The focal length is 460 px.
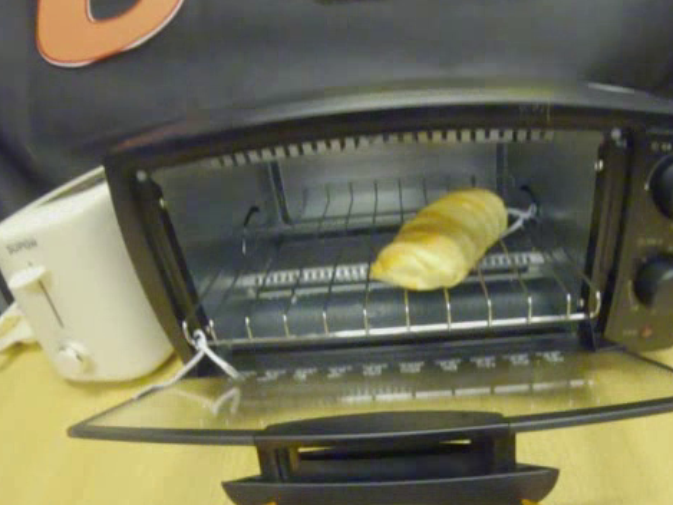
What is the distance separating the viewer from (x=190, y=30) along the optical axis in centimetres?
57.2

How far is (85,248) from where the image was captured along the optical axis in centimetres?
27.4

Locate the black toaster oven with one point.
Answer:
[650, 227]

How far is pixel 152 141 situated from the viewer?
216 millimetres

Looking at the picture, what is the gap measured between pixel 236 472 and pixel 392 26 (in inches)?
23.90

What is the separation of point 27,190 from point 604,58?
3.084ft

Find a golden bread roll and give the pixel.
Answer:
[444, 238]

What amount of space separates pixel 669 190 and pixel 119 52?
715 mm

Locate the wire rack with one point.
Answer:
(393, 306)

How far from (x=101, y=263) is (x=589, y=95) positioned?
307mm

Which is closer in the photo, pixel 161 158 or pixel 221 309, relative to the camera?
pixel 161 158

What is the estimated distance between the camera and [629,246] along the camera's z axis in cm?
21.3

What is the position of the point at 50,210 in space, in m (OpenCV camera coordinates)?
(-0.195, -0.043, 0.269)

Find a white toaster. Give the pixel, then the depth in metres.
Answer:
(85, 291), 0.285 metres

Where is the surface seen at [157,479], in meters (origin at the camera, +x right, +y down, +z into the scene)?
(-0.105, 0.135, 0.211)

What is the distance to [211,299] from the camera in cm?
29.3

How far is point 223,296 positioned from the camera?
0.306 metres

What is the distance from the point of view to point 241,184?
0.371 metres

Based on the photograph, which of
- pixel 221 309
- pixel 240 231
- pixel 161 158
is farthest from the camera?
pixel 240 231

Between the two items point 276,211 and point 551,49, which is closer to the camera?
point 276,211

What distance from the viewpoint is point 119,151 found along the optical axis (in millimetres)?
220
